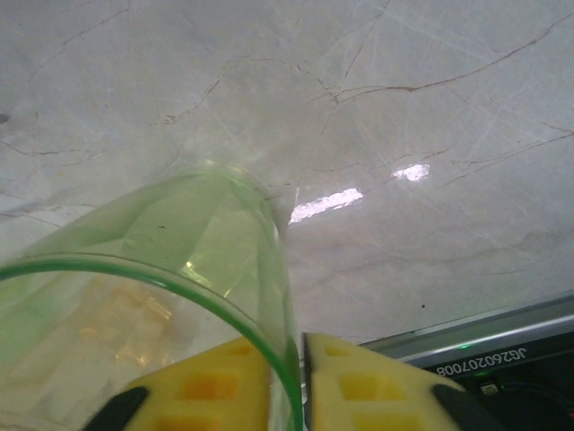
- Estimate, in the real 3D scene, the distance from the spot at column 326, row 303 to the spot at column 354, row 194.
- 5.8 centimetres
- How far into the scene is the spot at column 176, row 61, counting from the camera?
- 13.0 centimetres
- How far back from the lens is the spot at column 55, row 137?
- 14.5 centimetres
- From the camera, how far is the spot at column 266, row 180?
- 14.8 centimetres
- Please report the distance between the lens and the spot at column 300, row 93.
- 13.3 centimetres
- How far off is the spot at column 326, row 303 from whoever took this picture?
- 17.3 centimetres
